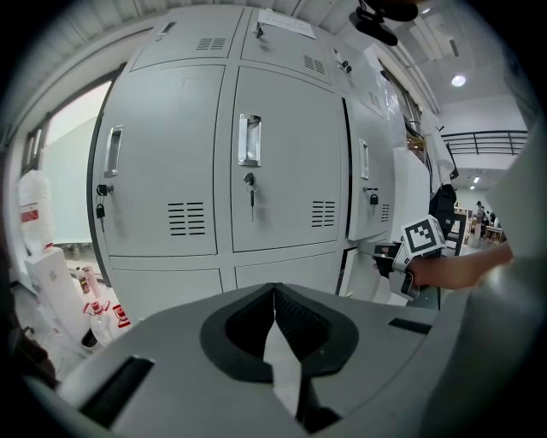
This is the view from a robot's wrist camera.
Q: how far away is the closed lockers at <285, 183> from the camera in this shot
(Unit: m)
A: The camera is 0.256 meters from the closed lockers at <285, 183>.
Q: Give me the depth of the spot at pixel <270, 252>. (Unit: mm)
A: It's 267 millimeters away.
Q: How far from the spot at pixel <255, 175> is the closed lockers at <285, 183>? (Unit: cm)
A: My estimate is 6.3 centimeters.
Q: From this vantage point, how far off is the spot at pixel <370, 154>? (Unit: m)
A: The spot at pixel <370, 154> sits about 0.302 meters away.
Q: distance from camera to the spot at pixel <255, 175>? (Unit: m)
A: The depth is 0.235 meters.
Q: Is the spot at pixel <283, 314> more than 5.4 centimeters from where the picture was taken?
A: Yes
